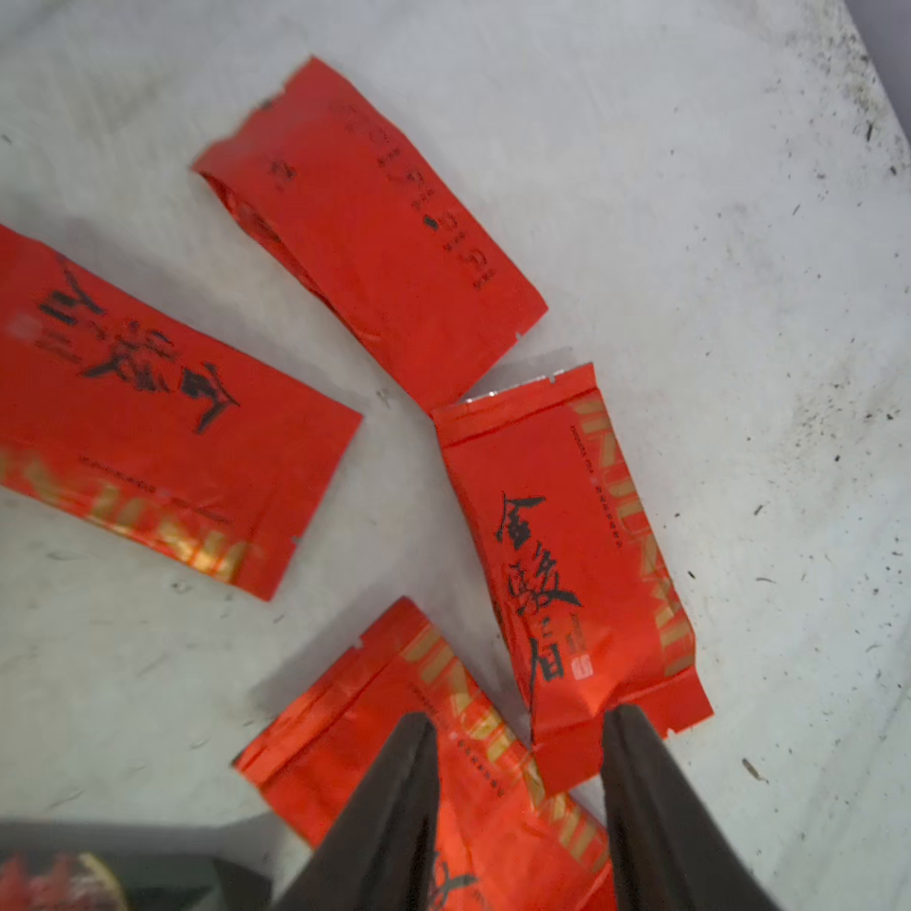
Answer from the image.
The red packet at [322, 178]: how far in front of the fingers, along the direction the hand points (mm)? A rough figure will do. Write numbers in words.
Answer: one hundred two millimetres
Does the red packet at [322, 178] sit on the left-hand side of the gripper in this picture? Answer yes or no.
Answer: yes
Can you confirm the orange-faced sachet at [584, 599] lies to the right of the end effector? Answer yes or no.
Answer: yes
